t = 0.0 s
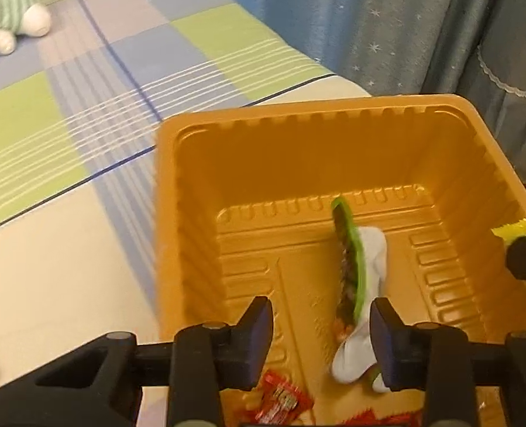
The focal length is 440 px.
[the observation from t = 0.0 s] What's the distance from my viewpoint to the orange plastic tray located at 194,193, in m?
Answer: That's 0.263 metres.
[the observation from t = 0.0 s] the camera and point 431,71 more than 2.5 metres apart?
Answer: no
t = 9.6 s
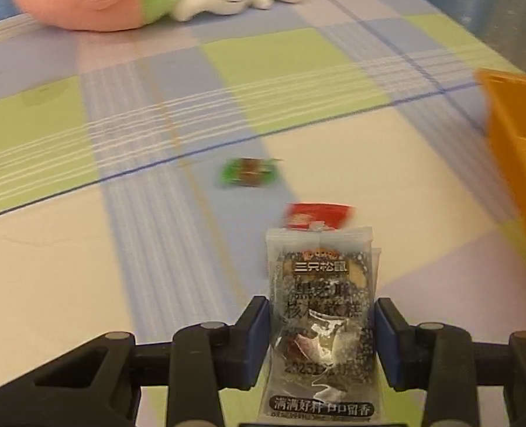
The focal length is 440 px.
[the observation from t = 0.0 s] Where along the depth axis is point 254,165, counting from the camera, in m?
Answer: Roughly 0.283 metres from the viewpoint.
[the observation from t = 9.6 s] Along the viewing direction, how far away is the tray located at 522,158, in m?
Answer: The depth is 0.290 metres.
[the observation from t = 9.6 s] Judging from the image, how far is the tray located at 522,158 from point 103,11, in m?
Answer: Somewhere around 0.470 metres.
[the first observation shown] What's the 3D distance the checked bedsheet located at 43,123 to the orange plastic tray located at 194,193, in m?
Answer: About 0.194 metres, straight-line.
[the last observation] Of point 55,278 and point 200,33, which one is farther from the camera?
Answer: Probably point 200,33.
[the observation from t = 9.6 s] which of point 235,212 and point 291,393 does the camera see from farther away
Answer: Point 235,212 is the farther one.
